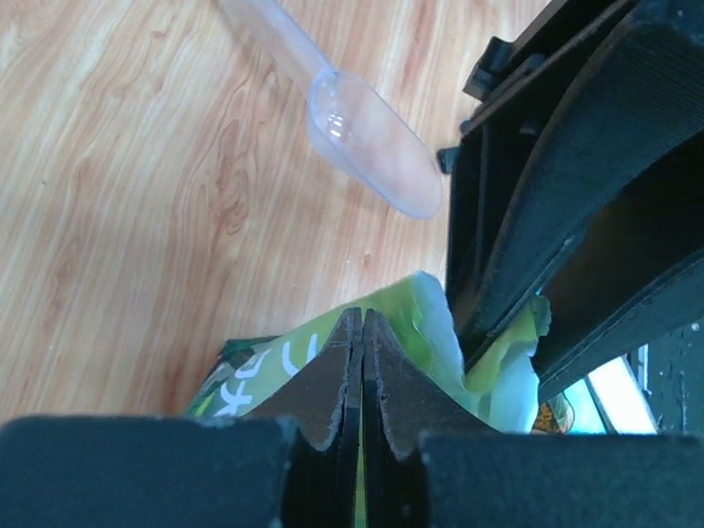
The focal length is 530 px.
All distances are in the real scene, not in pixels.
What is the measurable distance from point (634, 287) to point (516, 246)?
33 mm

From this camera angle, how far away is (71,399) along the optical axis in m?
0.291

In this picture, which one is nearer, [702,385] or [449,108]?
[449,108]

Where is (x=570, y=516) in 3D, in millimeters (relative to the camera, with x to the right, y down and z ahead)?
(12, 14, 29)

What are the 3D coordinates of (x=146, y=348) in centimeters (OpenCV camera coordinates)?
(-12.1, 5.0, 31.2)

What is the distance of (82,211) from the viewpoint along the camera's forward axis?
31.6 centimetres

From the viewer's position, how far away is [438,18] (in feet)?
1.532

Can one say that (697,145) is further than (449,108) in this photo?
No

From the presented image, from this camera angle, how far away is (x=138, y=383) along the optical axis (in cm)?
30.6

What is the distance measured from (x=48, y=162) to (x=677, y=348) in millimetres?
532

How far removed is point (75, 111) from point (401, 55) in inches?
10.03

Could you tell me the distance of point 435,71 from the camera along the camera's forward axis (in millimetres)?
452

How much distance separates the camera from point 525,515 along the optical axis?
30 mm

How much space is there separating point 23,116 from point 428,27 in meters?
0.324

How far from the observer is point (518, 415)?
13.9 cm

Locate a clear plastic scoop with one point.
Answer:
[365,133]

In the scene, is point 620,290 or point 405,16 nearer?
point 620,290

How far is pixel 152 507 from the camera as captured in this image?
0.030 m
